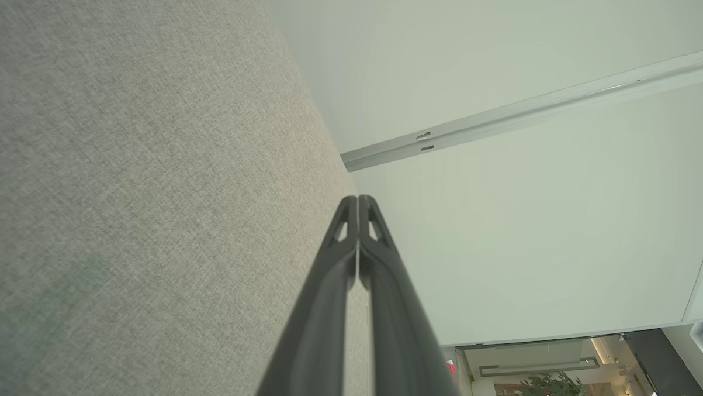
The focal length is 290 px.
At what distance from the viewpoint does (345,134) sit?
0.733 metres

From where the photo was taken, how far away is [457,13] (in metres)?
0.524

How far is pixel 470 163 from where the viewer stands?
2.347ft

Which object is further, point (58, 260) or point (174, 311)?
point (174, 311)

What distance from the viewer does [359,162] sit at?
2.537 ft

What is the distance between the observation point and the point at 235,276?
18.5 cm

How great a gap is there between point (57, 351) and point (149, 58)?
149 mm

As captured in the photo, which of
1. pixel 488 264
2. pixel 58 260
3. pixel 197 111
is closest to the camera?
pixel 58 260

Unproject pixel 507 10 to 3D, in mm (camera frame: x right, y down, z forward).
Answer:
(287, -344, 504)

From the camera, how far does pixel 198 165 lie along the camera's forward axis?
175 mm

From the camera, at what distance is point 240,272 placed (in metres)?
0.190

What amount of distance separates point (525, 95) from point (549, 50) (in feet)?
0.301

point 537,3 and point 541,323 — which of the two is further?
point 541,323

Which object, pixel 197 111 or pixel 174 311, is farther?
pixel 197 111

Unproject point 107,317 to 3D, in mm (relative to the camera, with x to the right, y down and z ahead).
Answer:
(-104, 51, 118)

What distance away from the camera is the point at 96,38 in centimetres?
13.1

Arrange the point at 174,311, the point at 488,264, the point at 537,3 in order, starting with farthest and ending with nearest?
the point at 488,264
the point at 537,3
the point at 174,311

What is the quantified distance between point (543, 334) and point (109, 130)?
133.2 centimetres

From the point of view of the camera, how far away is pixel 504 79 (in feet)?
1.907

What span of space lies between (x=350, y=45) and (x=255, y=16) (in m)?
0.366

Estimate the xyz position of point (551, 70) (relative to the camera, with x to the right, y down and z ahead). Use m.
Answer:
(0.400, -0.254, 0.552)

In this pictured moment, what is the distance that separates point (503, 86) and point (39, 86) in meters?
0.685

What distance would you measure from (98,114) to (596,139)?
2.748 feet
